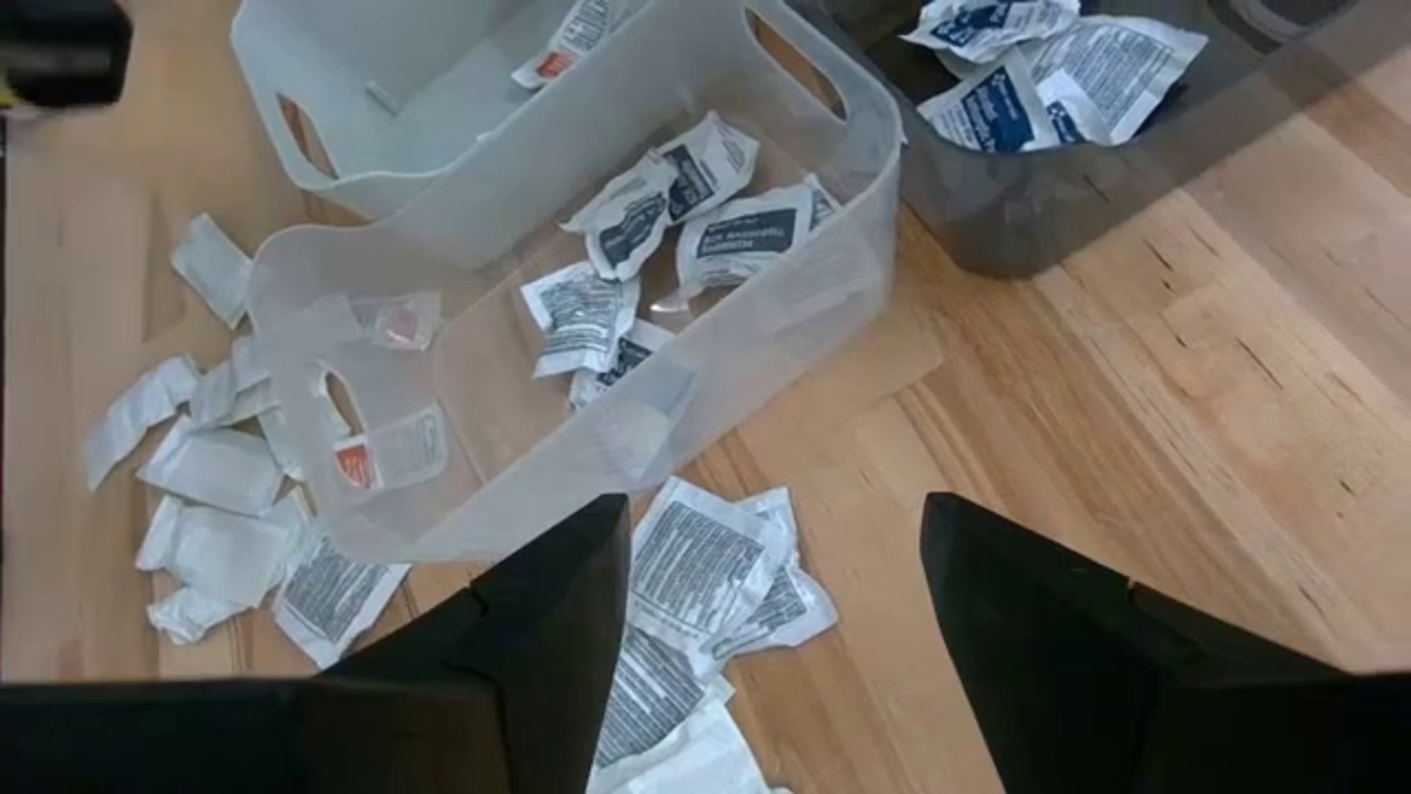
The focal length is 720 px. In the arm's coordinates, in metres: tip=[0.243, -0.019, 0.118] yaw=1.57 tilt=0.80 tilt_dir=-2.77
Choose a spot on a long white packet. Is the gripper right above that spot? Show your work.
Long white packet: pixel (708, 550)
Where the gripper would land: (902, 599)
Gap right in the picture: about -0.060 m
Gap up in the picture: about 0.017 m
Picture right, in the arm's axes = (cos(yaw), sin(yaw)) = (cos(1.57), sin(1.57)) = (0.001, 1.000)
Picture up, in the arm's axes = (-sin(yaw), cos(yaw)) = (-1.000, 0.001)
Move = gap right * picture right + gap up * picture up = -0.060 * (0.001, 1.000) + 0.017 * (-1.000, 0.001) = (-0.017, -0.060) m
Goal = tip + move = (0.243, -0.019) + (-0.017, -0.060) = (0.226, -0.079) m
Length of the move = sqrt((-0.017)^2 + (-0.060)^2) = 0.062 m
Lined up (within 0.02 m)? 0.062 >= 0.02, so no
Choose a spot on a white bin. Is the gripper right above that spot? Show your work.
White bin: pixel (541, 455)
Where the gripper would land: (902, 599)
Gap right in the picture: about -0.079 m
Gap up in the picture: about 0.032 m
Picture right, in the arm's axes = (cos(yaw), sin(yaw)) = (cos(1.57), sin(1.57)) = (0.001, 1.000)
Picture up, in the arm's axes = (-sin(yaw), cos(yaw)) = (-1.000, 0.001)
Move = gap right * picture right + gap up * picture up = -0.079 * (0.001, 1.000) + 0.032 * (-1.000, 0.001) = (-0.032, -0.079) m
Goal = tip + move = (0.243, -0.019) + (-0.032, -0.079) = (0.211, -0.098) m
Length of the move = sqrt((-0.032)^2 + (-0.079)^2) = 0.085 m
Lined up (within 0.02 m)? 0.085 >= 0.02, so no
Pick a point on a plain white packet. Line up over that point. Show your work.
Plain white packet: pixel (212, 263)
Where the gripper would land: (902, 599)
Gap right in the picture: about -0.342 m
Gap up in the picture: about 0.184 m
Picture right, in the arm's axes = (cos(yaw), sin(yaw)) = (cos(1.57), sin(1.57)) = (0.001, 1.000)
Picture up, in the arm's axes = (-sin(yaw), cos(yaw)) = (-1.000, 0.001)
Move = gap right * picture right + gap up * picture up = -0.342 * (0.001, 1.000) + 0.184 * (-1.000, 0.001) = (-0.184, -0.342) m
Goal = tip + move = (0.243, -0.019) + (-0.184, -0.342) = (0.059, -0.361) m
Length of the move = sqrt((-0.184)^2 + (-0.342)^2) = 0.388 m
Already lined up (within 0.02 m)? 0.388 >= 0.02, so no
